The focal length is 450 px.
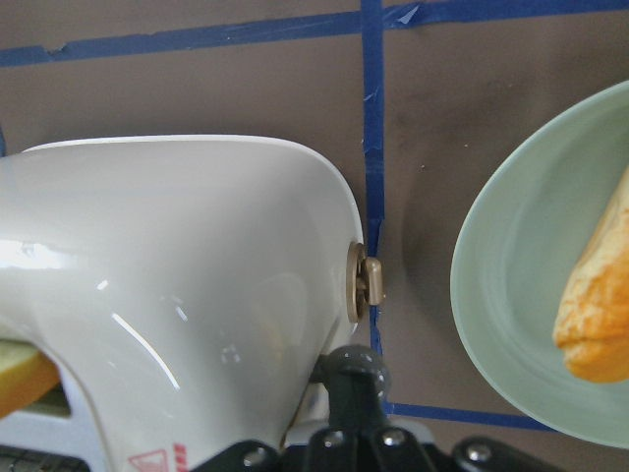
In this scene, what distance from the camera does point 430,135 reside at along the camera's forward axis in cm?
23.1

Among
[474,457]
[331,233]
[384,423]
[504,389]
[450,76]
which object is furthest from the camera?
[504,389]

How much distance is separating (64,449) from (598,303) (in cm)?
21.8

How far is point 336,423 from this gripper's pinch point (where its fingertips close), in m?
0.037

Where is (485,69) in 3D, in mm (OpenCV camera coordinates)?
(77, -77, 213)

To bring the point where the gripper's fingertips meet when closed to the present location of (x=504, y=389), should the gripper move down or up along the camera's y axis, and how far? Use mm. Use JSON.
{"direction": "down", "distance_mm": 26}

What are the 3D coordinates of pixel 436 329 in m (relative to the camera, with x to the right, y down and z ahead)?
(0.071, 0.059, 0.275)

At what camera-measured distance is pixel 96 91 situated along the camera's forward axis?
0.266 metres

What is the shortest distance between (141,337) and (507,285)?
0.199m

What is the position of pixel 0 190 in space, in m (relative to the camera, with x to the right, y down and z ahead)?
(-0.112, -0.015, 0.158)

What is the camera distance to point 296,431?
13.0 cm

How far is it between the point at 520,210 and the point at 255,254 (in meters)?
0.150

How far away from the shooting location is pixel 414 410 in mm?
304

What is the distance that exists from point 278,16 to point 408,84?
7.3cm

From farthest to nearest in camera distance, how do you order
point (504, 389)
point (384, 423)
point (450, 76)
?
point (504, 389) > point (450, 76) > point (384, 423)

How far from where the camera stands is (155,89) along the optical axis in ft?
0.843

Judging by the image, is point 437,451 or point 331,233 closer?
point 437,451

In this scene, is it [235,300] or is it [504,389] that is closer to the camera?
[235,300]

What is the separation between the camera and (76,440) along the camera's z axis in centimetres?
13.5

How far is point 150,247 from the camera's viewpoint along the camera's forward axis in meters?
0.120

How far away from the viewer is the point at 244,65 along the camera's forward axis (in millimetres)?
240

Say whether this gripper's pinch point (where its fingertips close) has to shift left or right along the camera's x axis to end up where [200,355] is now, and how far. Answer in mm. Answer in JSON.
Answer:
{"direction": "left", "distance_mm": 41}

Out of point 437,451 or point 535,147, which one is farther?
point 535,147

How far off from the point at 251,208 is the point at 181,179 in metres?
0.032

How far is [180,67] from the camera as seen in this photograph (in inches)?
9.77

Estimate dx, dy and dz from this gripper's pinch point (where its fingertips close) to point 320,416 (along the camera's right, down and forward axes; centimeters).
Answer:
(-1.1, 0.5, 0.1)

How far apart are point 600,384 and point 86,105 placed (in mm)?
340
